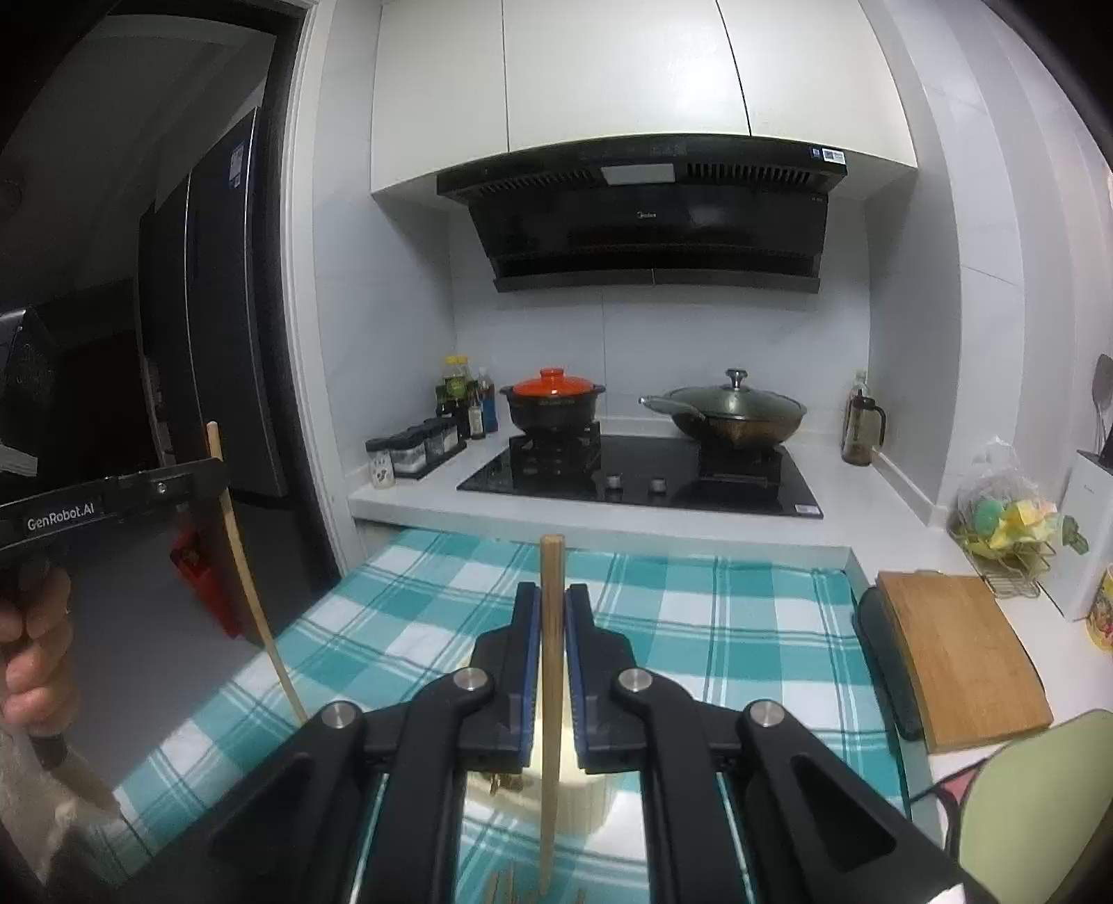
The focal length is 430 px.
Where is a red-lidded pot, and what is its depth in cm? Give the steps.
Position in the image: (547, 403)
Edge pixels: (508, 401), (596, 398)
Size in the image = sqrt((596 - 508)^2 + (401 - 398)^2) = 88 px
Physical size: about 20.0 cm
Depth = focal length * physical size / size in the image = 430 * 20.0 / 88 = 97.7 cm
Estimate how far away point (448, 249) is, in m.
1.180
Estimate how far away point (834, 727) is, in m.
0.342
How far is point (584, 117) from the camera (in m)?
0.622
